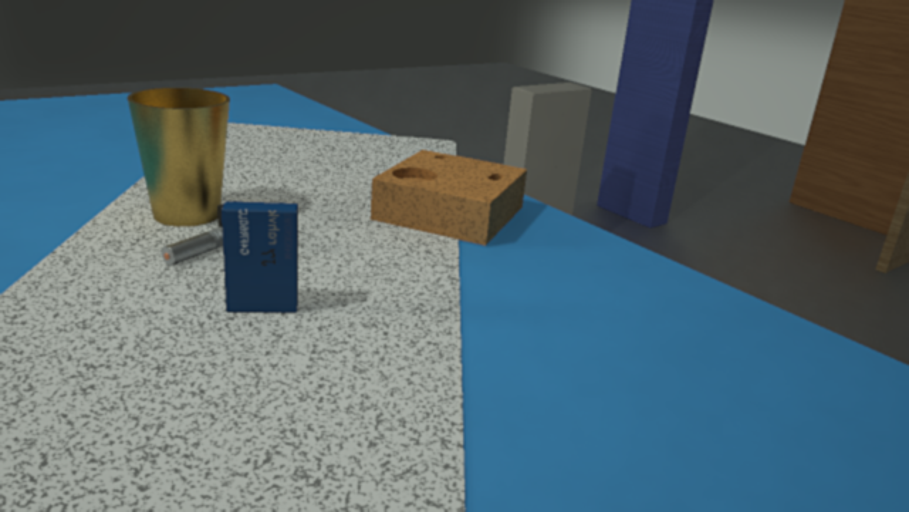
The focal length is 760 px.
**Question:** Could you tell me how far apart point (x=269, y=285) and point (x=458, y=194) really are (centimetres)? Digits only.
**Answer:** 19.4

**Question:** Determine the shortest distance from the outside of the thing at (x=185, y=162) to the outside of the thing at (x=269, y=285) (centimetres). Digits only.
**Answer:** 12.6

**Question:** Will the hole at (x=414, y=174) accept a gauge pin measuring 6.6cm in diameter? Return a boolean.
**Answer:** False

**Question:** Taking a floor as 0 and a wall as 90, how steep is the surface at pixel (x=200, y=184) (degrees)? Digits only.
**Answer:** 83

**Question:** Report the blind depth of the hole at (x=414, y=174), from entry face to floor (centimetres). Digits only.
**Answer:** 1.0

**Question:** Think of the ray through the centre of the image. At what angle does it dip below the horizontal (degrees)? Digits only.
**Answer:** 24

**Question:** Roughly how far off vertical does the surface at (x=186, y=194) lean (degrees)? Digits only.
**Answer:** 7

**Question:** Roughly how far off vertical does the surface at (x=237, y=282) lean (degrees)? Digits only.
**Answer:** 0

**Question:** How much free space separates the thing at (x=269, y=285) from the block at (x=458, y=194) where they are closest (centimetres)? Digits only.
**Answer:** 15.9

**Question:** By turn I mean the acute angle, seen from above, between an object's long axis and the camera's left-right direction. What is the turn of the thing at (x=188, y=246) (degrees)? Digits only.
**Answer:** 58

